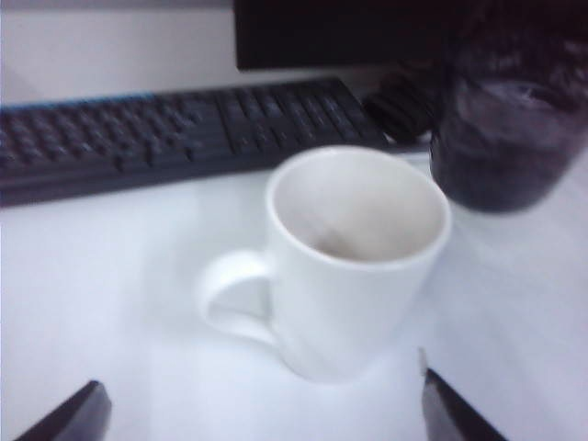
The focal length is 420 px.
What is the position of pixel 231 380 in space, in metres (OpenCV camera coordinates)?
(-0.043, 0.096, 0.251)

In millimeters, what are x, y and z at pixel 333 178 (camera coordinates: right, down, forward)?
(18, -24, 228)

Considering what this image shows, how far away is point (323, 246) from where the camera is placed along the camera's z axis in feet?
0.87

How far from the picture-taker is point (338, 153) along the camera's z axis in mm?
219

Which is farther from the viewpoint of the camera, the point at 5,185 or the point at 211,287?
the point at 5,185

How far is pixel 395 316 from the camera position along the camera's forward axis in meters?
0.21

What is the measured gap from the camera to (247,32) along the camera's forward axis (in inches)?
13.42

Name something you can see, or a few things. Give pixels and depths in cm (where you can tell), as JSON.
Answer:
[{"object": "black keyboard", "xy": [138, 138], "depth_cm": 38.5}, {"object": "water", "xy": [514, 96]}, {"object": "white cup", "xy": [357, 265], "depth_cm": 16.4}, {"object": "black cup", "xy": [504, 129]}]

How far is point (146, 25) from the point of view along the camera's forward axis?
48.9 centimetres

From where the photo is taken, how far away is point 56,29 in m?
0.47

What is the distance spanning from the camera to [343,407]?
0.24 m

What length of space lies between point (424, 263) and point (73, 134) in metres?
0.34

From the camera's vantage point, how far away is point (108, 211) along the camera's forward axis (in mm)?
345

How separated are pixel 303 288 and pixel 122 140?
0.27 m

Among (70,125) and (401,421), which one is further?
(70,125)

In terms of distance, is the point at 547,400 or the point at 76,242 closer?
the point at 547,400

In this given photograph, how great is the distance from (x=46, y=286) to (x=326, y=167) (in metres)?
0.21

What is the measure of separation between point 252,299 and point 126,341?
84mm
